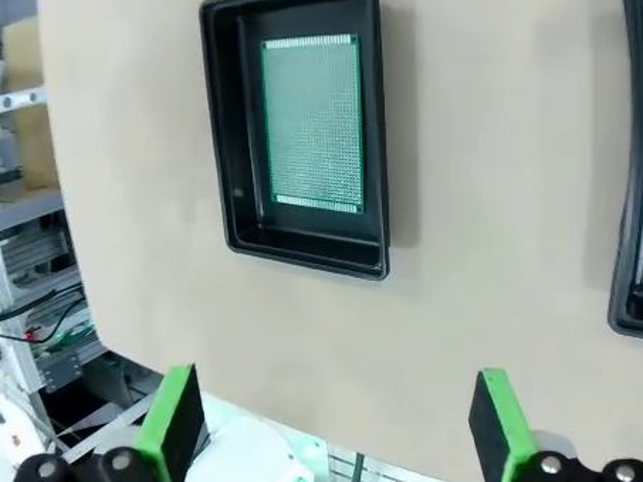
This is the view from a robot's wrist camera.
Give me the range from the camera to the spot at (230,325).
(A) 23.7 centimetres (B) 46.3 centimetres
B
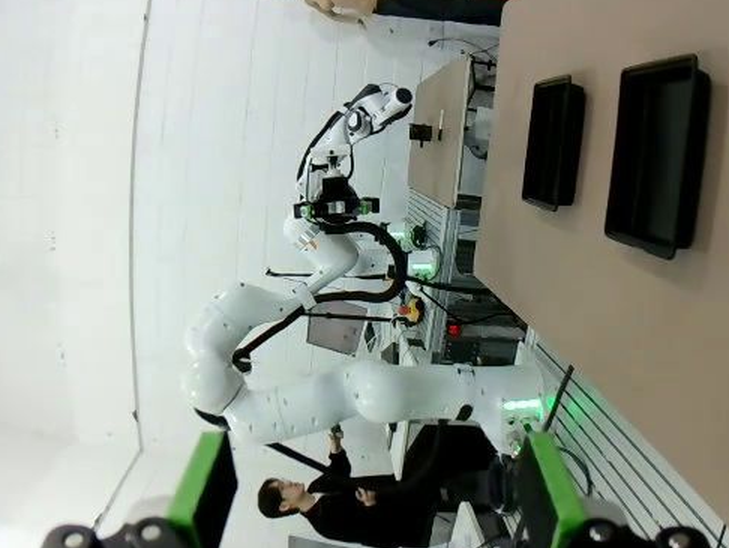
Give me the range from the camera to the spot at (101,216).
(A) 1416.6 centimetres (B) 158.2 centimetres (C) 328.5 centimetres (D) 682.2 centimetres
C
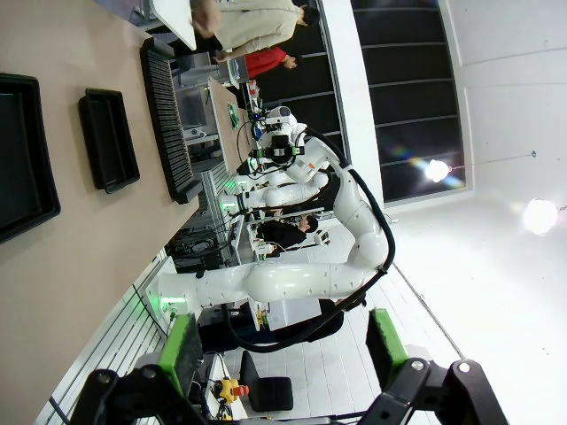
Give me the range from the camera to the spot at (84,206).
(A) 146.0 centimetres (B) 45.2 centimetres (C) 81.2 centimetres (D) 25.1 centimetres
B
